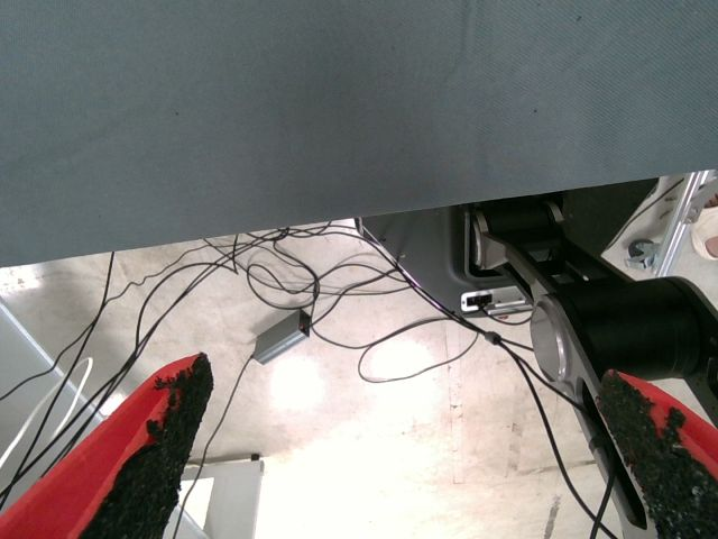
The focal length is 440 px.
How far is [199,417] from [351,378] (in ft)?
4.894

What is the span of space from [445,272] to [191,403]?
86.8cm

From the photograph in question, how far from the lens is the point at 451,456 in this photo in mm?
1875

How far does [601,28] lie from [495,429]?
1.808 metres

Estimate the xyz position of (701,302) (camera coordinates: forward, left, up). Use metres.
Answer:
(0.479, -0.372, -0.032)

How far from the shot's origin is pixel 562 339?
0.496 m

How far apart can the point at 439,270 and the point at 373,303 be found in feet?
1.471

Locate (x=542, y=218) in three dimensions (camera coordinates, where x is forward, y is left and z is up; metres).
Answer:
(0.816, -0.329, 0.105)

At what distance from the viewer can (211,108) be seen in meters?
0.183

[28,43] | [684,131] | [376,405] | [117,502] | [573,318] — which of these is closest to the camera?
[117,502]

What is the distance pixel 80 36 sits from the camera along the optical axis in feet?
0.538

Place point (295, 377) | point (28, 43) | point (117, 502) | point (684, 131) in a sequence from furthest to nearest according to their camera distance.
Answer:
point (295, 377) → point (684, 131) → point (28, 43) → point (117, 502)

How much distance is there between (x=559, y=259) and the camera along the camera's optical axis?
78.2 centimetres

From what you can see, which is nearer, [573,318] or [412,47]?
[412,47]

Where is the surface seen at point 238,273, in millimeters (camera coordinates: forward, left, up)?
(1248, 367, 2)

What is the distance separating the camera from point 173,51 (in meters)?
0.169

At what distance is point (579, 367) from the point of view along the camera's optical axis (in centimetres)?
46.7

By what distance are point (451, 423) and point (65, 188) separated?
1.727 m

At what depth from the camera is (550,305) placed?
0.518 m

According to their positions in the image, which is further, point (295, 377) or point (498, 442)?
point (498, 442)

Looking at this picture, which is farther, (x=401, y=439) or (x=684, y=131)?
(x=401, y=439)

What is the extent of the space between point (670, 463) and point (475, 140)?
0.158m

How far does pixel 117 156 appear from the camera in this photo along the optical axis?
192 millimetres
